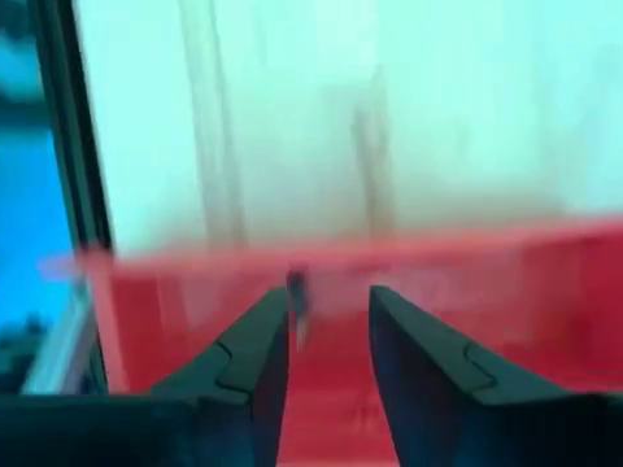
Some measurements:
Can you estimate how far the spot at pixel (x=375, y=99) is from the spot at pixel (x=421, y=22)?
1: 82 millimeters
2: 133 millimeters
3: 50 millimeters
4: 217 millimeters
3

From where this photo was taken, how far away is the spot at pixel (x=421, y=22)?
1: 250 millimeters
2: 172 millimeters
1

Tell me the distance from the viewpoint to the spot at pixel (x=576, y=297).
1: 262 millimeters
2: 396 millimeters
1

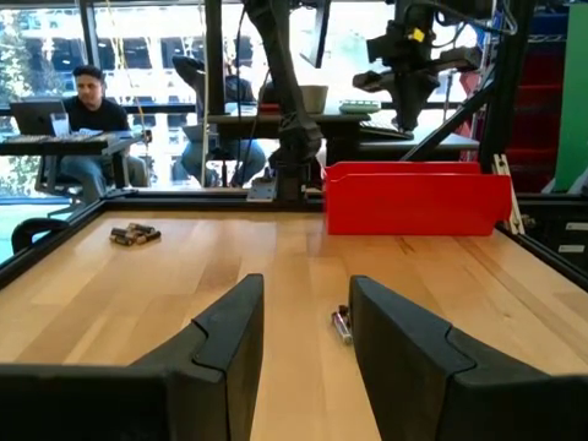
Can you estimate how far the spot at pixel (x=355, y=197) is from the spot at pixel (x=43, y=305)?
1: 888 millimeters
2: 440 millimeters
2

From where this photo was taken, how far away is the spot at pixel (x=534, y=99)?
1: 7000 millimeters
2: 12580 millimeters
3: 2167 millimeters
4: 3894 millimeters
3

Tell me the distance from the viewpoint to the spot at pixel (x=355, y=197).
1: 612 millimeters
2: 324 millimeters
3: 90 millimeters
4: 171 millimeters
1

